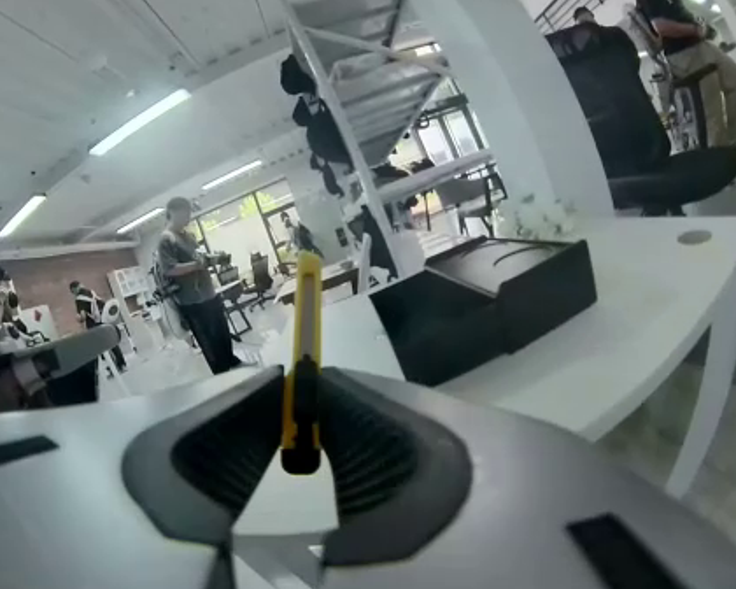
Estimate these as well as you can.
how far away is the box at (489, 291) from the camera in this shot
30.8 cm.
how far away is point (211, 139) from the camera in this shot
284.9 cm.
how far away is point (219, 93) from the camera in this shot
206.3 cm.
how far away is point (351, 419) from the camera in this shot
9.3 cm.
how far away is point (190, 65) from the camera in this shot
146.0 cm.
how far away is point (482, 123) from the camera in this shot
75.9 cm.
